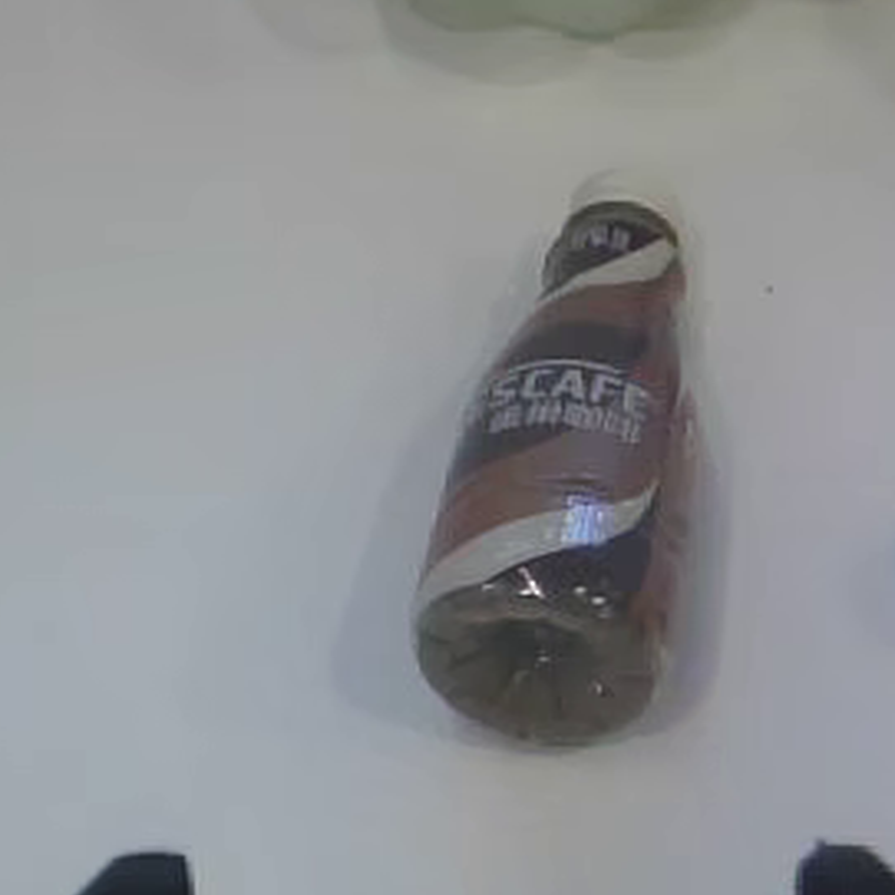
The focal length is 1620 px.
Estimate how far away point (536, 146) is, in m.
0.50
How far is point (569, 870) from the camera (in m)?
0.35
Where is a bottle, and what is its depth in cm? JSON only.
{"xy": [556, 559], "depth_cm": 33.0}
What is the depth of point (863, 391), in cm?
43.3
